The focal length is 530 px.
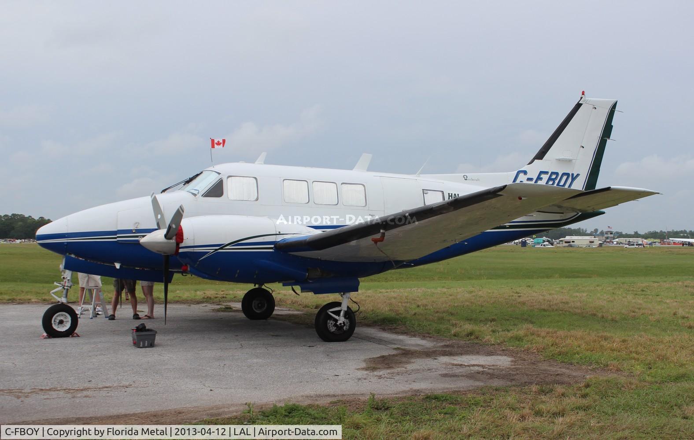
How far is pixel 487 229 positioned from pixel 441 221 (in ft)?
4.06

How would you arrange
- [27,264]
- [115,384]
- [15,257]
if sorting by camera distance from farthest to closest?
[15,257] → [27,264] → [115,384]

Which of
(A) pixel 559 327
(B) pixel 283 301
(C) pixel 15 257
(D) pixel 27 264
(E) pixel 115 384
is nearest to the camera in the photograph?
(E) pixel 115 384

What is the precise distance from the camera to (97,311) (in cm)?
1272

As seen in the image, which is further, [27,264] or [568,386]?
[27,264]

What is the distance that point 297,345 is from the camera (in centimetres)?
926

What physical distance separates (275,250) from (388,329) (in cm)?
329

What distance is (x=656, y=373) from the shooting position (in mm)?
6879

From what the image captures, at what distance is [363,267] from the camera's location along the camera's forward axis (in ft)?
33.5

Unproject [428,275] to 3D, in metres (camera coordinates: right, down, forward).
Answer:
(5.05, 3.46, 32.75)

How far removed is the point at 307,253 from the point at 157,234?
8.41ft

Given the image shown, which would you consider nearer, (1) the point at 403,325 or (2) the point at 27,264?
(1) the point at 403,325

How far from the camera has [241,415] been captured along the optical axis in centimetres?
504

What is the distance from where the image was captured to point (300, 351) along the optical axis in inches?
342

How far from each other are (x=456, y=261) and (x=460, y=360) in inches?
1449

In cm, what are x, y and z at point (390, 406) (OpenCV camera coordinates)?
(45, 192, 542)

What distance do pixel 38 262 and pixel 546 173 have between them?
37984 mm

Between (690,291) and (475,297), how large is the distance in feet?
25.0

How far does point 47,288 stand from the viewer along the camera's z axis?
20.7 m

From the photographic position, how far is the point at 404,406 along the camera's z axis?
5445 millimetres

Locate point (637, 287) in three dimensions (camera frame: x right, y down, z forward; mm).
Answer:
(10618, 2484, 19250)

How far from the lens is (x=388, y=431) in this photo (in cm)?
465

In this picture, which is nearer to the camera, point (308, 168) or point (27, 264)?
point (308, 168)
